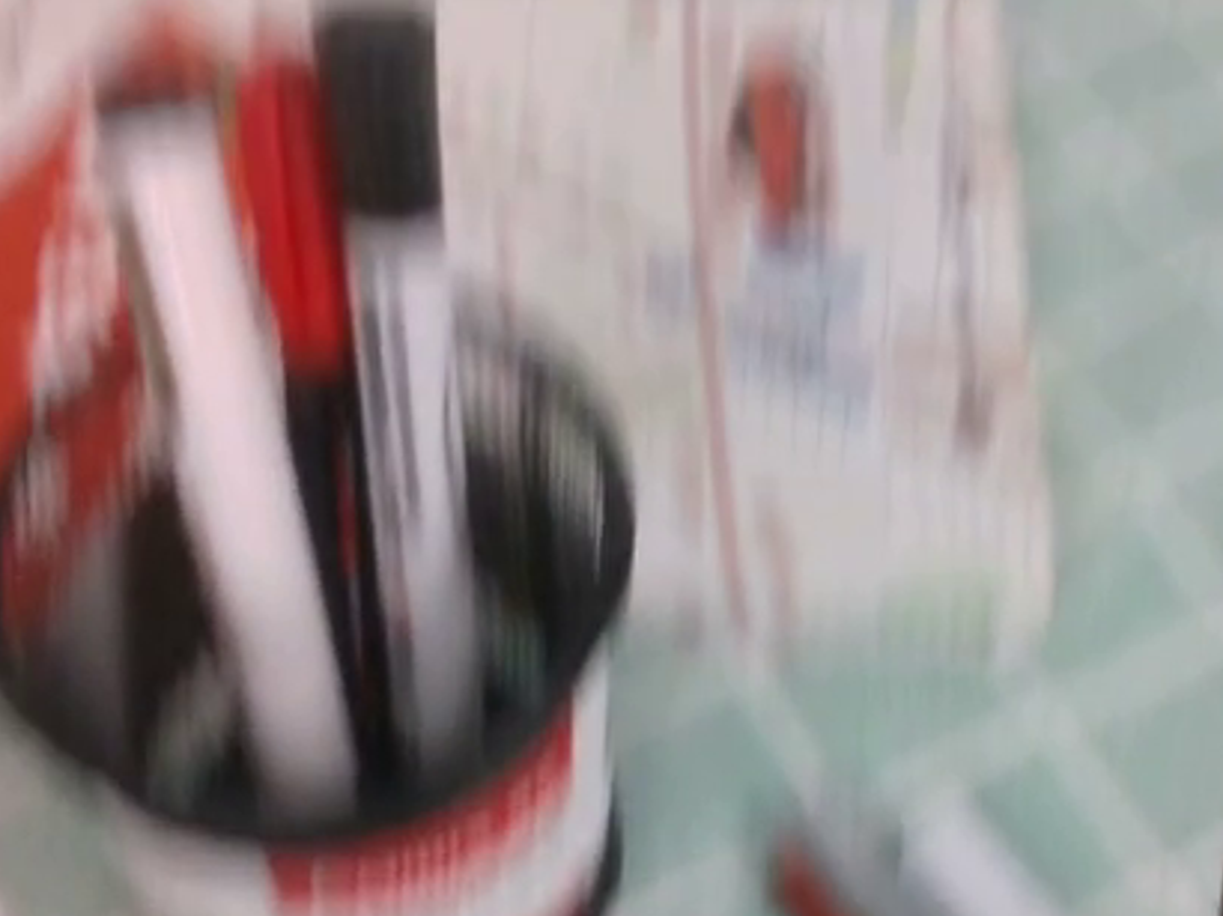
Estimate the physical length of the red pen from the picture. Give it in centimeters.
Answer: Approximately 11.0 cm.
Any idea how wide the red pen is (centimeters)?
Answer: Approximately 1.0 cm.
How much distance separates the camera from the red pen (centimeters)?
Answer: Approximately 25.0 cm.
